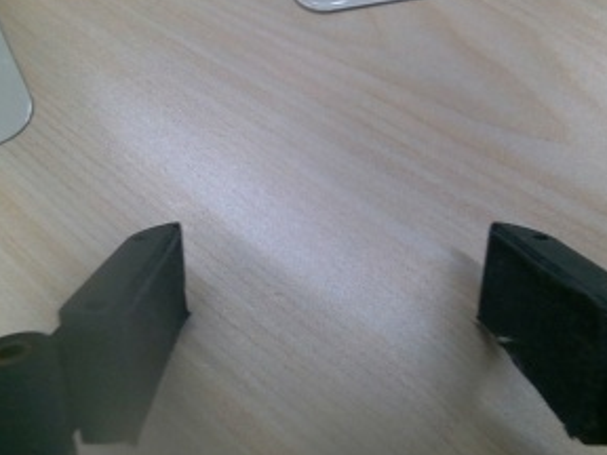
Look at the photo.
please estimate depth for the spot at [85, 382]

Maybe 6 centimeters.

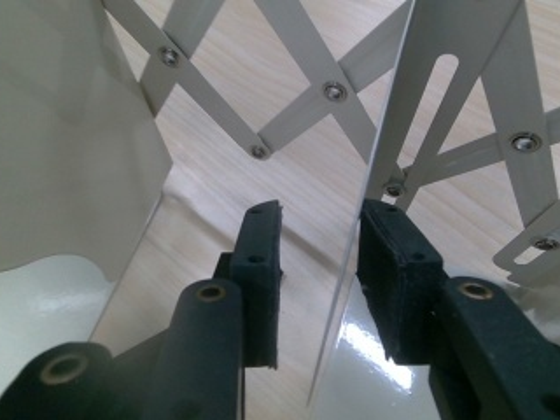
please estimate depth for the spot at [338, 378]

Maybe 18 centimeters.

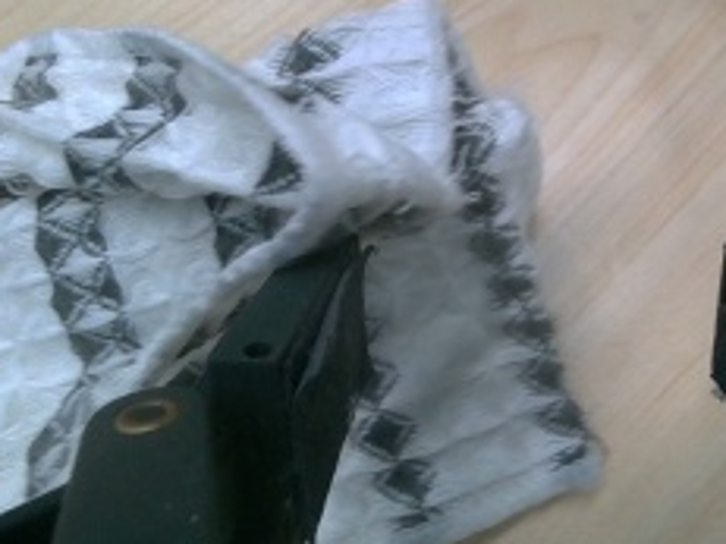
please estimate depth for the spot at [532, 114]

Maybe 17 centimeters.

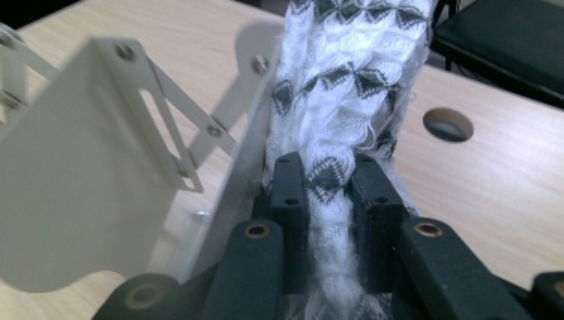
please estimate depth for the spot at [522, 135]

Maybe 31 centimeters.

